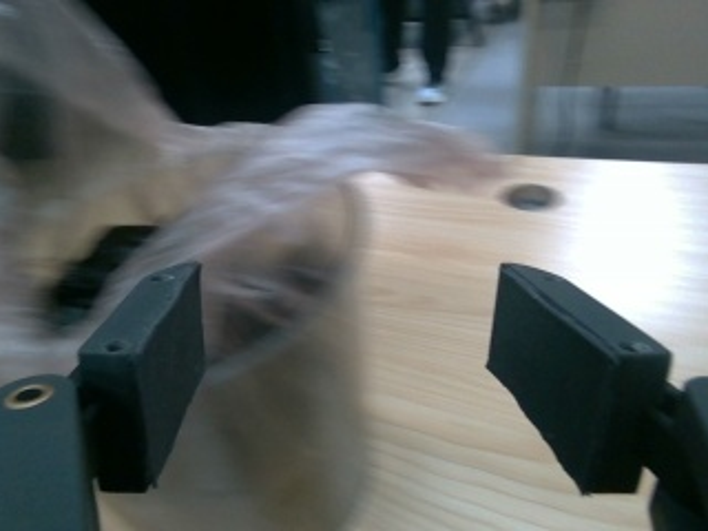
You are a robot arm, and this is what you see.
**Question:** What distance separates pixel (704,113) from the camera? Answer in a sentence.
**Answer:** The estimated depth of pixel (704,113) from the camera is 1931 mm.

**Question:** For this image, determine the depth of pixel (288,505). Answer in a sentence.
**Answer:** The estimated depth of pixel (288,505) from the camera is 201 mm.

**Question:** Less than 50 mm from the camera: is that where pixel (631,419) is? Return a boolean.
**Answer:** False

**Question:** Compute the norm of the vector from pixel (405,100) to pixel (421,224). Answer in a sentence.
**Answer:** The 3D distance between pixel (405,100) and pixel (421,224) comes to 2099 mm.

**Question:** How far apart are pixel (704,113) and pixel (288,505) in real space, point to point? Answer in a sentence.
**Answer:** The real-world distance between pixel (704,113) and pixel (288,505) is approximately 2289 mm.

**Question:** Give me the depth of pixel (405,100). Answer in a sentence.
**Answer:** From where the picture was taken, pixel (405,100) is about 2394 mm away.

